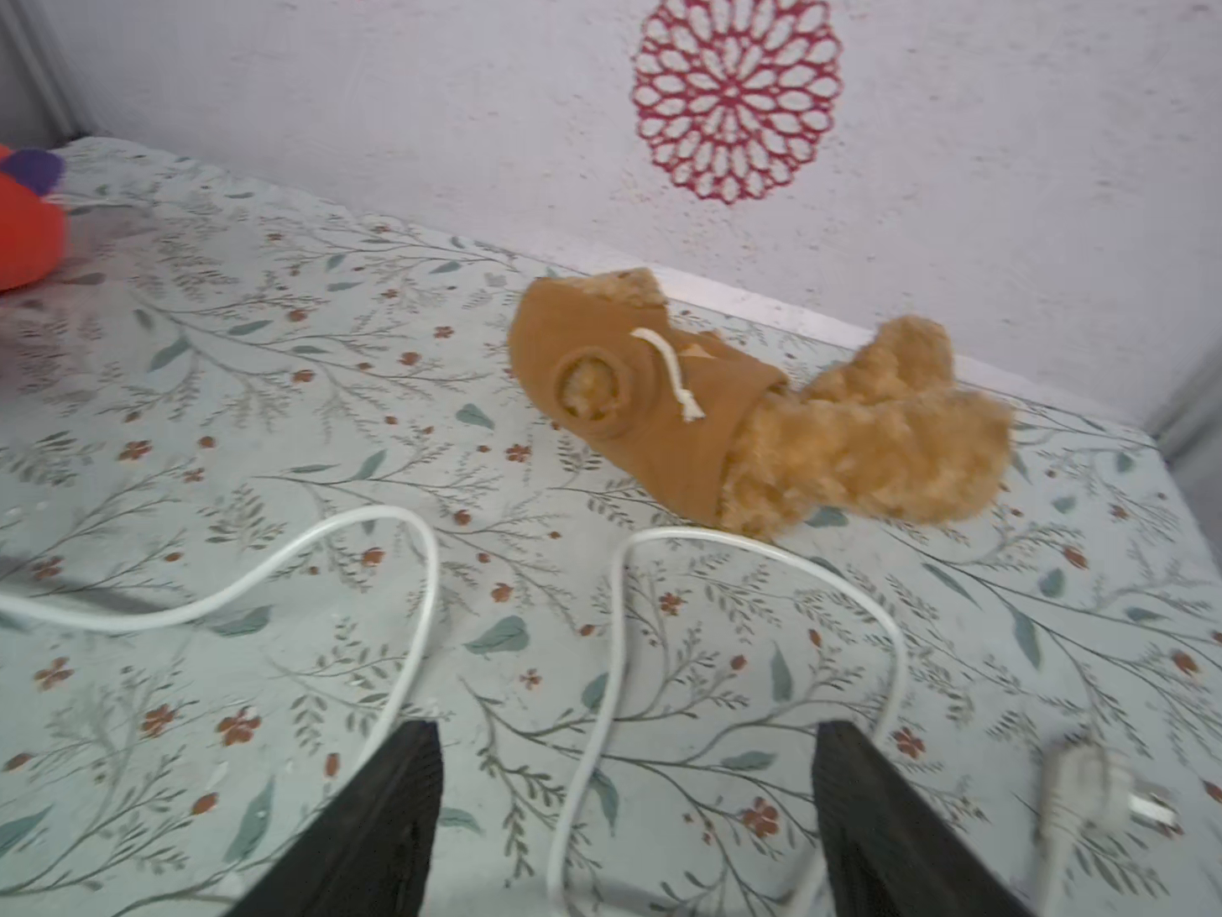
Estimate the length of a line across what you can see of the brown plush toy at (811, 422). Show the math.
True size ≈ 28.4 cm
Endpoints: (512, 369), (1009, 458)
Apparent size = sqrt((1009 - 512)^2 + (458 - 369)^2) = 505 px
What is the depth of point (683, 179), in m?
0.515
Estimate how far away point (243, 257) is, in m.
0.504
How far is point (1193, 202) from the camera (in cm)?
41.8
